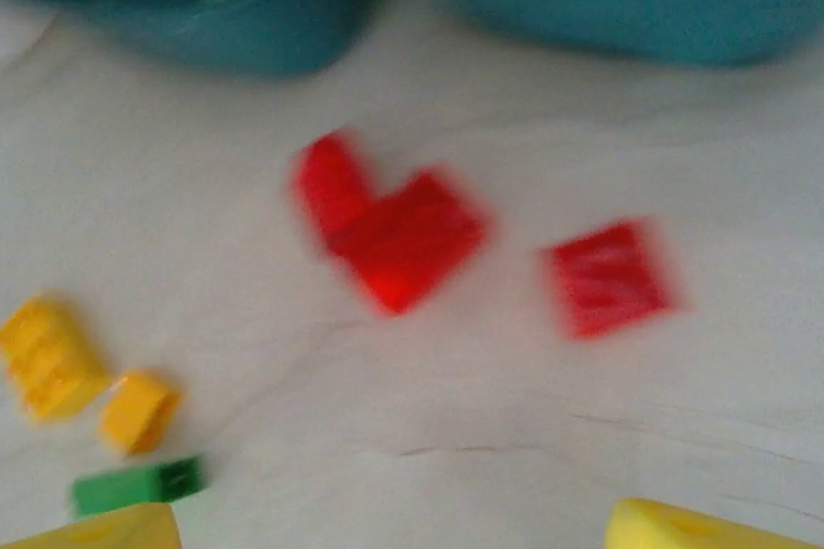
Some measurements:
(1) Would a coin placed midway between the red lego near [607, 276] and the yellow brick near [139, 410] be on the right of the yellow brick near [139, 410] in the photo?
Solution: yes
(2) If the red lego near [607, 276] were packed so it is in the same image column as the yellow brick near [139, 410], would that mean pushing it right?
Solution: no
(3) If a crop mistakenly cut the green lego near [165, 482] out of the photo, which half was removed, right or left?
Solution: left
